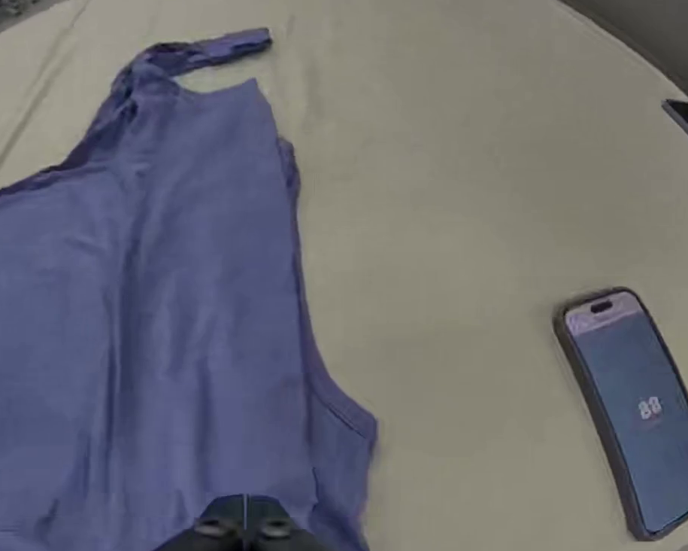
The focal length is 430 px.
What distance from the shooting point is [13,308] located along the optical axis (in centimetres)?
27.5

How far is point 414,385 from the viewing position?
0.791 feet

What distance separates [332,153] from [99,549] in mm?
338

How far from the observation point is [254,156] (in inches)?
14.04

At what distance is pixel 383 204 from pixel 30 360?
28.8 centimetres

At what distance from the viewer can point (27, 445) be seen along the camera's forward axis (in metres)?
0.21

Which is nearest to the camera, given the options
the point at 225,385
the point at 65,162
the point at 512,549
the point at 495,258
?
the point at 512,549

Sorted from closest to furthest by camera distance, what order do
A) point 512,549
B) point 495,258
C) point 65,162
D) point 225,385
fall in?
point 512,549, point 225,385, point 495,258, point 65,162

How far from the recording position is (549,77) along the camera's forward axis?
0.45 meters

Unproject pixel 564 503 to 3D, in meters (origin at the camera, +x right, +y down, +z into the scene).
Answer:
(0.129, 0.118, 0.198)

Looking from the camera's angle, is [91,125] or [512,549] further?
[91,125]

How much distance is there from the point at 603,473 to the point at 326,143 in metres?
0.32

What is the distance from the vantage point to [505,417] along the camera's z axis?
22.8cm

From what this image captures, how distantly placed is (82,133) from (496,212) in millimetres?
438

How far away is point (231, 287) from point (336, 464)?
133mm

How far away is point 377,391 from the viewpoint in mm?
239

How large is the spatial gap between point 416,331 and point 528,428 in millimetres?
88

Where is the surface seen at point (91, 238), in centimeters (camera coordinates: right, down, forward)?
(-20.9, -3.6, 31.6)

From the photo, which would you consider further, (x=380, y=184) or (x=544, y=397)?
(x=380, y=184)

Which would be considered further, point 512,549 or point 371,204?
point 371,204

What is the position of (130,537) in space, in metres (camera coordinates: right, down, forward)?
(-0.111, 0.143, 0.182)

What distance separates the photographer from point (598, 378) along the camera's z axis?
22.7 centimetres

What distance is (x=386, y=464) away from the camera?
8.45 inches
